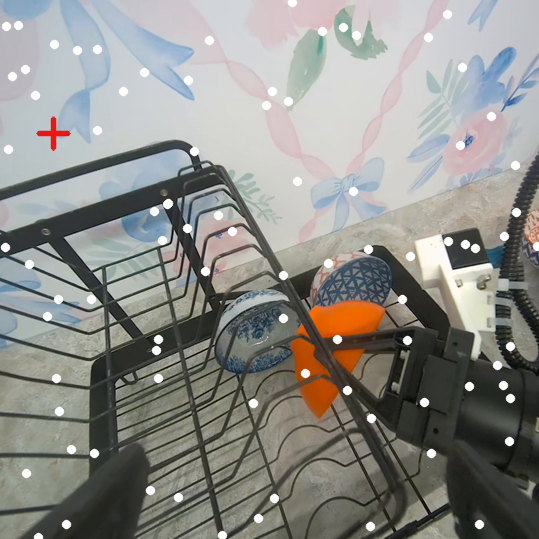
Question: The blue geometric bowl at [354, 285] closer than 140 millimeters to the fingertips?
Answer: Nope.

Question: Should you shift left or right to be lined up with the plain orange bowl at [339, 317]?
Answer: right

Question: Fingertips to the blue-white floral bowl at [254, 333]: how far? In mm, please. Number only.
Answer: 332

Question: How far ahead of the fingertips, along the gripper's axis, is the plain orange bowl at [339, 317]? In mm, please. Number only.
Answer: 172

